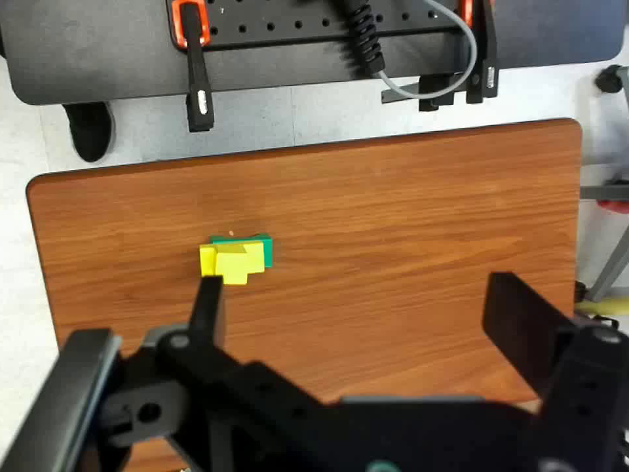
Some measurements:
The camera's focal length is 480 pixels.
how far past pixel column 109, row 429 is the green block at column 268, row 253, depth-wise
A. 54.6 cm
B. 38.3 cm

B

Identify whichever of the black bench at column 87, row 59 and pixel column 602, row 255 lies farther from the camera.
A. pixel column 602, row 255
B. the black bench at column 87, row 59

A

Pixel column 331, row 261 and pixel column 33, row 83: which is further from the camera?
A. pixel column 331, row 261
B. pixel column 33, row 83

A

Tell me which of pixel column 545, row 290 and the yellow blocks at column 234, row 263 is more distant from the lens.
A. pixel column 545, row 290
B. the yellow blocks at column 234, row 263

A

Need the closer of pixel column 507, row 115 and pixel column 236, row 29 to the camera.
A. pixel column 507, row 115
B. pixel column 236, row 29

B

